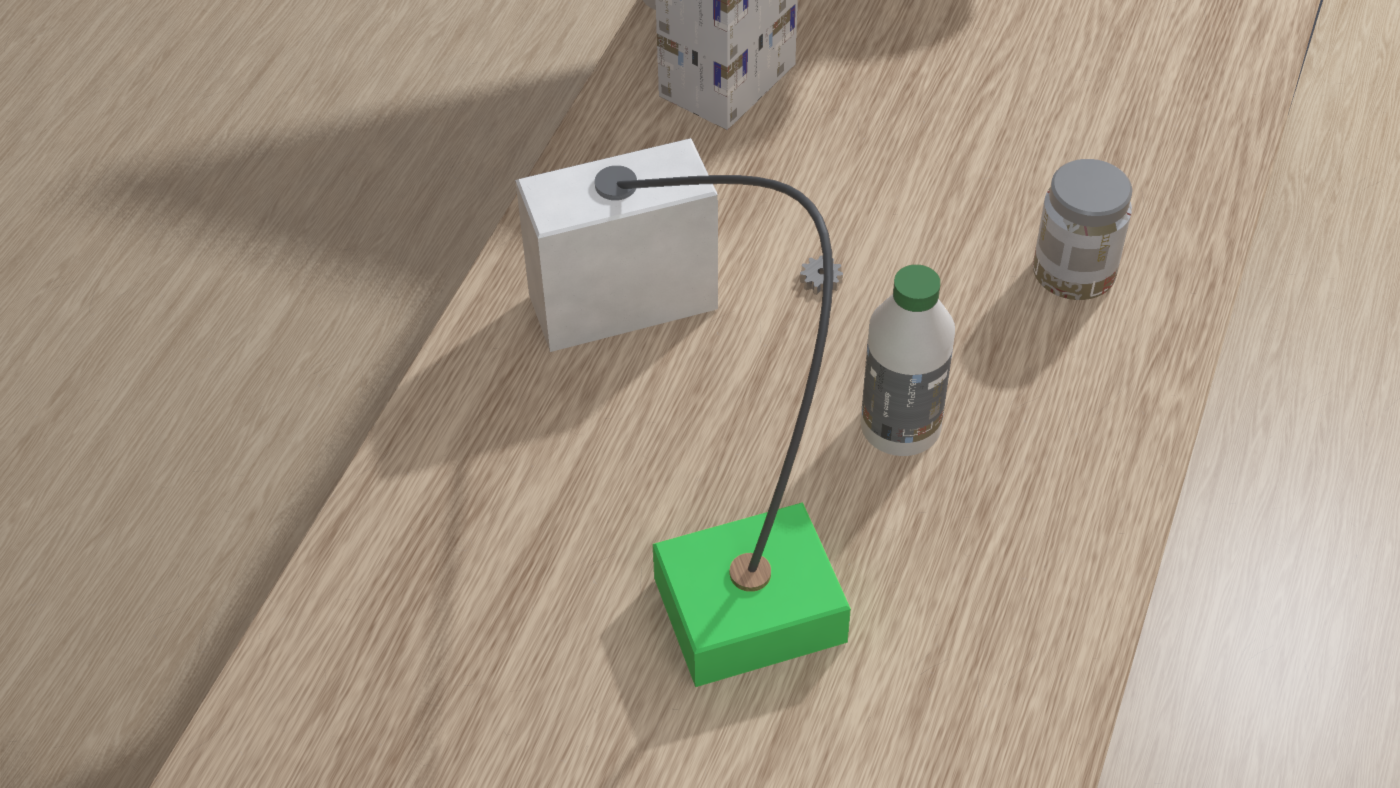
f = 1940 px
the gear at pixel column 815, row 275 depth value	144 cm
more distant: the surface at column 577, row 75 or the jar at pixel column 1083, row 229	the surface at column 577, row 75
the surface at column 1395, row 191 vs the surface at column 784, row 203 closest	the surface at column 784, row 203
